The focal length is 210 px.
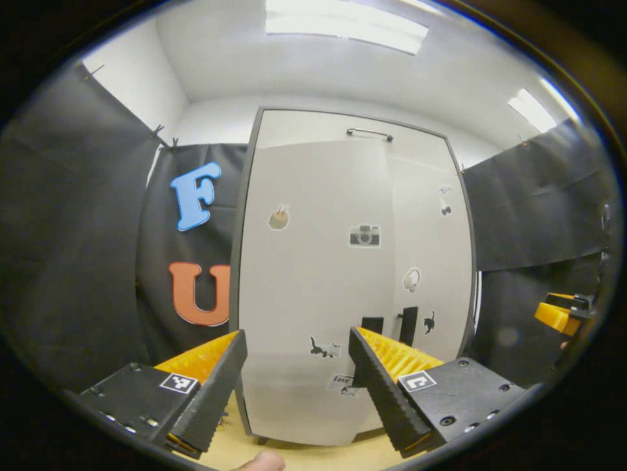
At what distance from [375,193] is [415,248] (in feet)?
0.47

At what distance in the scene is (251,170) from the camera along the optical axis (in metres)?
0.38

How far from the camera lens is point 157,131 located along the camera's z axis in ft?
2.44

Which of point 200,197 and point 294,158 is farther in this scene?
point 200,197

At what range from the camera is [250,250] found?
34.0cm

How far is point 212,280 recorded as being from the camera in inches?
32.66

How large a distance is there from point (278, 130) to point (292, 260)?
1.065 feet

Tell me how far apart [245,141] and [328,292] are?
3.664 ft

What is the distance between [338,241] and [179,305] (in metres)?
0.84

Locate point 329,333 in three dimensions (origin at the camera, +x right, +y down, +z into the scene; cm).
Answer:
(3.0, 18.8, 32.0)

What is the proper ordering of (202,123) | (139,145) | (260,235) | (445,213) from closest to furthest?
(260,235)
(445,213)
(139,145)
(202,123)

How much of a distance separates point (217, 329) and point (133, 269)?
495 mm

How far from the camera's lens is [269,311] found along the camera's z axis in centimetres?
32.0

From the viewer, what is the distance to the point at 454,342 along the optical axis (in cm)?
34.5

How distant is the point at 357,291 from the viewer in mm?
338

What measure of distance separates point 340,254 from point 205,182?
0.85 metres

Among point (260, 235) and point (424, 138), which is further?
point (424, 138)

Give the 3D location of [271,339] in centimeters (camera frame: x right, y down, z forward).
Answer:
(-6.9, 20.1, 31.0)

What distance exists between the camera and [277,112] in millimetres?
425

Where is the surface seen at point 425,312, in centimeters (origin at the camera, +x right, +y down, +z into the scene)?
(23.2, 17.5, 35.7)

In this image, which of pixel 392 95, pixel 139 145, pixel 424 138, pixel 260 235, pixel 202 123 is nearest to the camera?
pixel 260 235

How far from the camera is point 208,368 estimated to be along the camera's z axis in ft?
0.25

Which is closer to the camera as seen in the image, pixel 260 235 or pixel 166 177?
pixel 260 235
